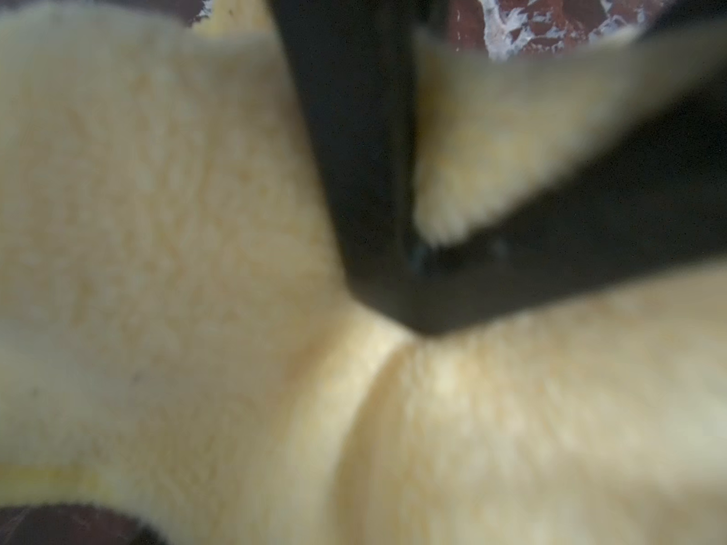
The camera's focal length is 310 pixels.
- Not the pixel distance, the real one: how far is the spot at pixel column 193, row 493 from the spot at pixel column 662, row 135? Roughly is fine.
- approx 3 inches
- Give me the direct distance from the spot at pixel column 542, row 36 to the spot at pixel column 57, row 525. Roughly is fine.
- 10 inches
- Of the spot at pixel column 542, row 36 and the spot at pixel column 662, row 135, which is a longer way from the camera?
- Farther: the spot at pixel column 542, row 36
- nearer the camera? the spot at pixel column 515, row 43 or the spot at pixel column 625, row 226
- I'd say the spot at pixel column 625, row 226.
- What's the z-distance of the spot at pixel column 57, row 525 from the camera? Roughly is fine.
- Roughly 4 inches.
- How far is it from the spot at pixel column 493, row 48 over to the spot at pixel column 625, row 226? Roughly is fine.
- That's roughly 6 inches.
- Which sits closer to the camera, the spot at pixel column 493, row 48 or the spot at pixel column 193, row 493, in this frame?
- The spot at pixel column 193, row 493, it seems.
